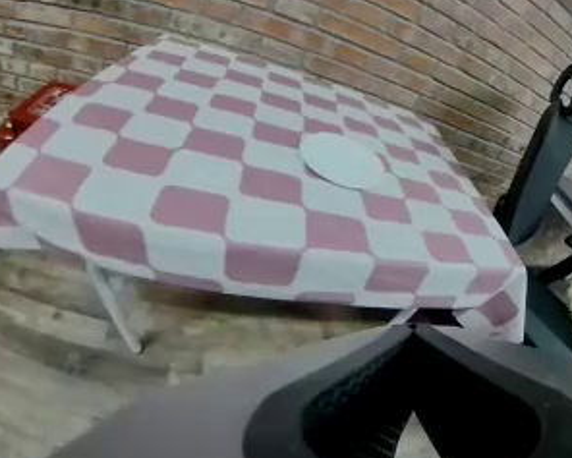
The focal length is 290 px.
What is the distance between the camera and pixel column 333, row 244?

14.4 in.

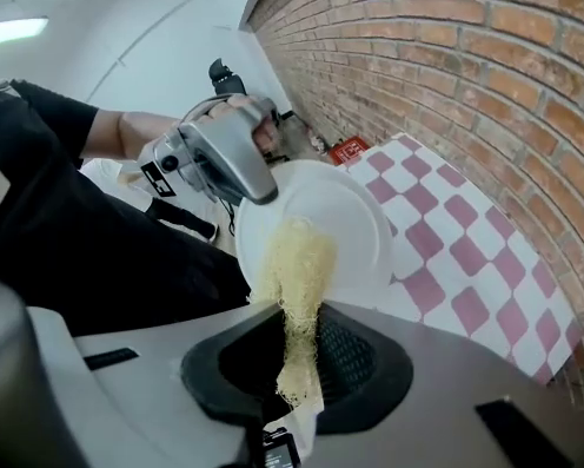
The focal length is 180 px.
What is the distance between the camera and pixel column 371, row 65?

16.0 in.

